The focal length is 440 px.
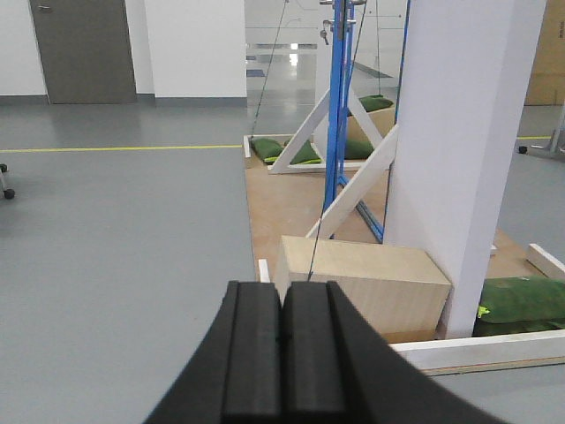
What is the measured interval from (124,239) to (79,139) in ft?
6.36

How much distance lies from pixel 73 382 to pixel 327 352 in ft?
4.65

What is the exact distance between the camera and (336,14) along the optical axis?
1.50 meters

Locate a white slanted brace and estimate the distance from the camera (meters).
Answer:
(352, 191), 1.751 meters

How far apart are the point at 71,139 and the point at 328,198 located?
266.0 centimetres

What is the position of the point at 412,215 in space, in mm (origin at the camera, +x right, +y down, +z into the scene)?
(470, 64, 1575)

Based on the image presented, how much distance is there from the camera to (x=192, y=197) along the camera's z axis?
2.53 meters

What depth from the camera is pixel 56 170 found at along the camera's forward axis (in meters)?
2.94

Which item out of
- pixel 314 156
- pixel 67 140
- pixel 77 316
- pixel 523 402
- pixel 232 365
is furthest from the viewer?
pixel 67 140

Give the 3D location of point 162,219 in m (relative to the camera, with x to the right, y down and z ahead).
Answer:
(-0.615, 0.115, 2.262)

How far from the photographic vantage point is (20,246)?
2.00 metres

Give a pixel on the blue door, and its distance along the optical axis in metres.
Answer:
(336, 107), 1.689 metres

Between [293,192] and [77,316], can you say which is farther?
[293,192]

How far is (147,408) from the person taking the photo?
1183 millimetres

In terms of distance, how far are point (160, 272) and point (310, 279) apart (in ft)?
2.79

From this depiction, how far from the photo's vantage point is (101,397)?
4.003 feet

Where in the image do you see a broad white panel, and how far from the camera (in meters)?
[458, 160], 1.253 meters

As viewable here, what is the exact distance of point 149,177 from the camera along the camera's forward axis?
282.3 centimetres

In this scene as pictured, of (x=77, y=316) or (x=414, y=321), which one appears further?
(x=77, y=316)

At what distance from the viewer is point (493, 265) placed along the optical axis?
72.56 inches
